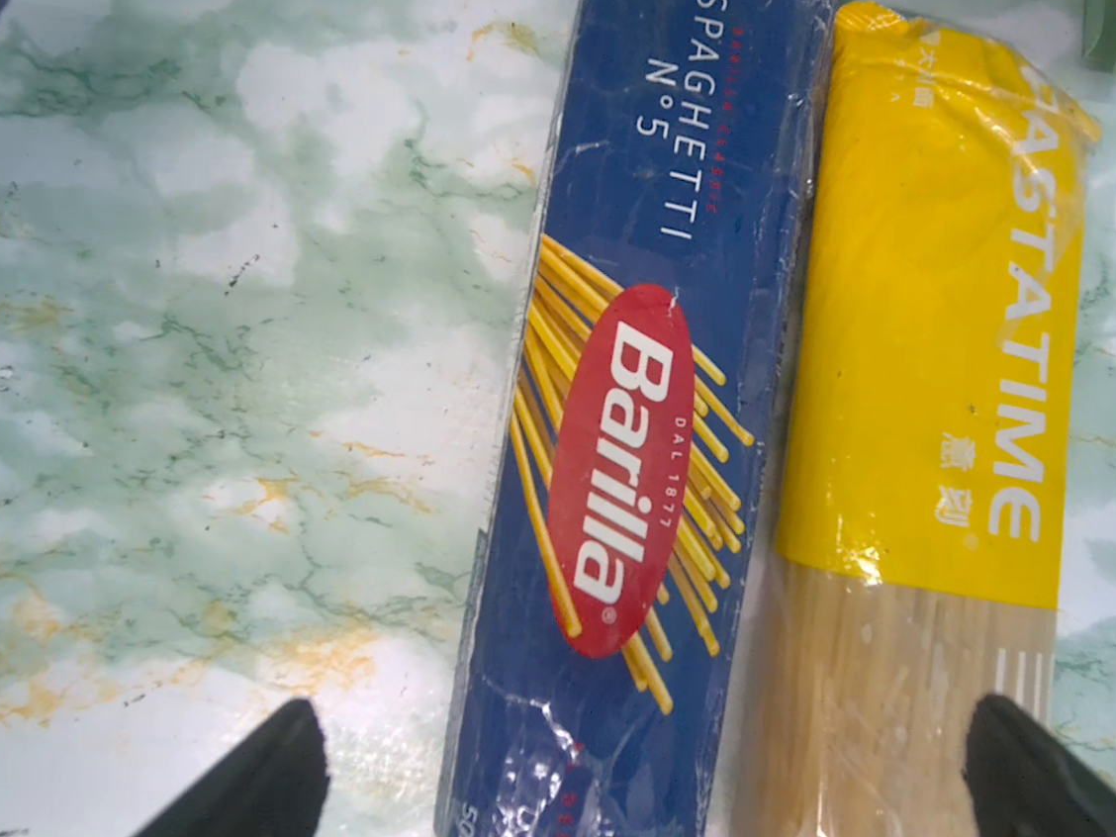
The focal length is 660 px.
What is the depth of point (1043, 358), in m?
0.181
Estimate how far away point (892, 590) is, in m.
0.168
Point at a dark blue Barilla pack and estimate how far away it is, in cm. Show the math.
Location: (606, 583)
Endpoints: (506, 443), (760, 486)
Apparent size = √((760 − 506)² + (486 − 443)²) = 258 px
Real size ≈ 6.5 cm
Distance from the camera = focal length × real size ÷ apparent size = 660 × 6.5 ÷ 258 = 16.6 cm
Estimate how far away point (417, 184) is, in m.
0.208
